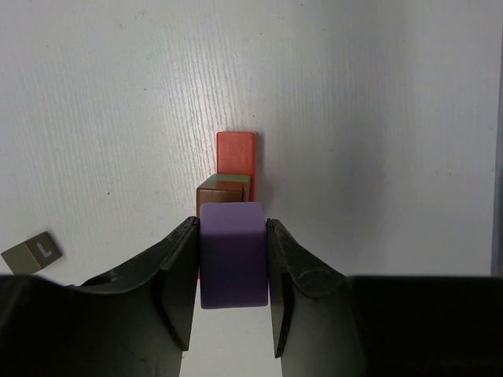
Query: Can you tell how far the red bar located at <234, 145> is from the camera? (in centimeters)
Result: 23.8 cm.
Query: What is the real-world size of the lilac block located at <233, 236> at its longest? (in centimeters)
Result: 4.8 cm.
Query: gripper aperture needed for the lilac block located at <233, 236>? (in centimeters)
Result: 2.8 cm.
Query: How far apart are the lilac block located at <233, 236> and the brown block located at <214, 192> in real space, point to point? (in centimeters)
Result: 5.8 cm.
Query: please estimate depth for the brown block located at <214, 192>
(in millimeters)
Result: 184 mm.
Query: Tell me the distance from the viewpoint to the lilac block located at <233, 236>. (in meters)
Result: 0.131 m.
